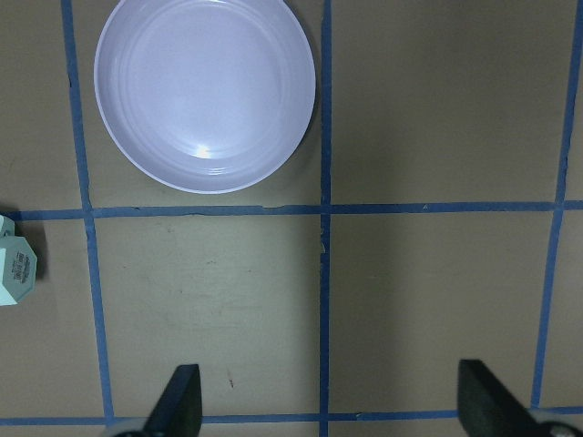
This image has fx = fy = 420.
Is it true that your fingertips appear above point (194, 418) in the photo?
yes
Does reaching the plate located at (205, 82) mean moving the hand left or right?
left
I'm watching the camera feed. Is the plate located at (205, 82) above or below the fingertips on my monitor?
above
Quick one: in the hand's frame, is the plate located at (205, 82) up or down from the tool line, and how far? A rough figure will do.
16 centimetres up
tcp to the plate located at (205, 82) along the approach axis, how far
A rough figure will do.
approximately 26 centimetres
